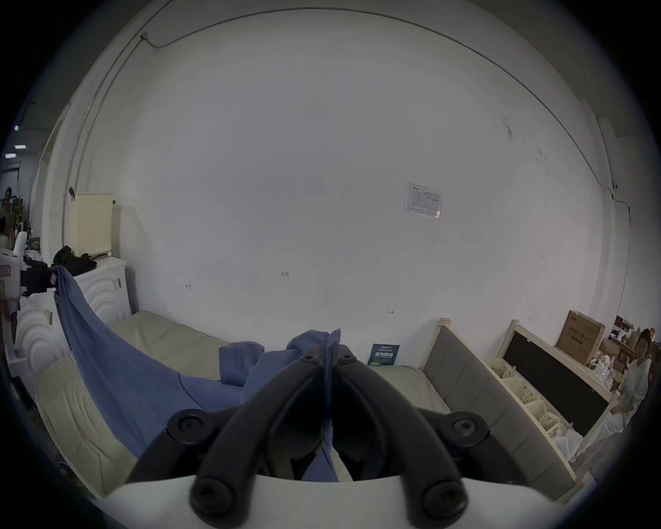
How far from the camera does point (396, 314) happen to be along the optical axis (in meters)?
1.05

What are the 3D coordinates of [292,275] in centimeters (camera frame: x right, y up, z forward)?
(-20.2, -5.5, 100.9)

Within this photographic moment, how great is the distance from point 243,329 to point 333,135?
3.959ft

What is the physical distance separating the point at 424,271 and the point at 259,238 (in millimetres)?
913

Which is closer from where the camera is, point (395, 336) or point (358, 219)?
point (358, 219)

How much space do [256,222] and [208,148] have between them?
583mm

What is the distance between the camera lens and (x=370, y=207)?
0.95 metres

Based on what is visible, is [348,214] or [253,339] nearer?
[348,214]

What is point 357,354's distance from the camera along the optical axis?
1096 mm

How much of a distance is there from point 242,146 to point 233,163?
0.357 feet

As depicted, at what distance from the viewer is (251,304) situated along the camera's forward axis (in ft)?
3.39

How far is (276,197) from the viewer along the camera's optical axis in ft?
3.09

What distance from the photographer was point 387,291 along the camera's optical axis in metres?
1.03

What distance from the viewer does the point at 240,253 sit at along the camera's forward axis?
989mm

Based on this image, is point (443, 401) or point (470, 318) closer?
point (443, 401)

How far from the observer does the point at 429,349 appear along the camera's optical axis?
3.423 feet

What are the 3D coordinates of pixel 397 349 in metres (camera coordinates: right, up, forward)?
(0.411, -0.526, 1.095)

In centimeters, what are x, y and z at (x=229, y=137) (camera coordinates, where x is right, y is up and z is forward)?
(-58.0, 73.3, 87.0)

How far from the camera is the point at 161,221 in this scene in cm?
95.2

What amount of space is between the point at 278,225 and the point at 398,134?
2.708 ft

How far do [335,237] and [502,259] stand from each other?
45.57 inches
